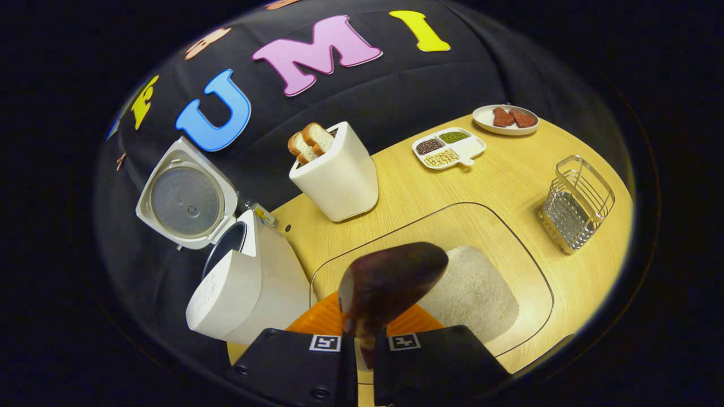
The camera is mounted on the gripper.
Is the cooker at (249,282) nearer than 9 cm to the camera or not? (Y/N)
N
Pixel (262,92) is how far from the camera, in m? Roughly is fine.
Pixel (262,92) sits about 0.41 m away.
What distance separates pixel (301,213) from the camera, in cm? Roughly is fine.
Looks like 53 cm.
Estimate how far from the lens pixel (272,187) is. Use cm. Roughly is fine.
I'd say 65 cm.
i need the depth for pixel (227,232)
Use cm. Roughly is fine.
The depth is 35 cm.
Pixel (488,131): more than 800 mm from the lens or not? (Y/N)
N
